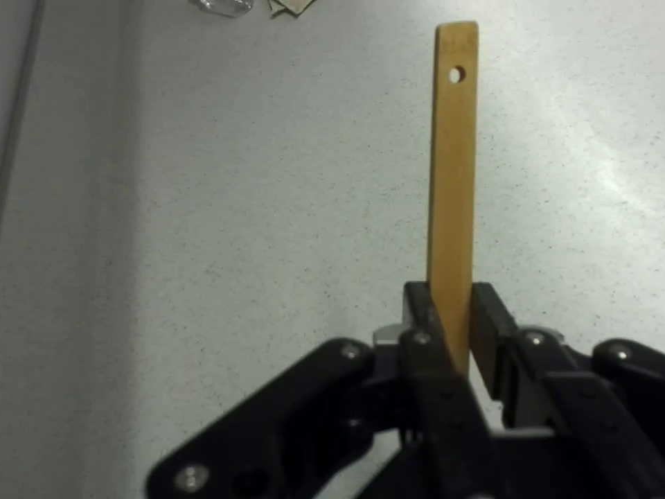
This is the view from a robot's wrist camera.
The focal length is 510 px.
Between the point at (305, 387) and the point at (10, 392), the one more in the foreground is the point at (305, 387).
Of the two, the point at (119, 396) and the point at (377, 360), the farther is the point at (119, 396).
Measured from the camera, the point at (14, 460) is 13.1 inches away.
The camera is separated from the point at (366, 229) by 15.5 inches.
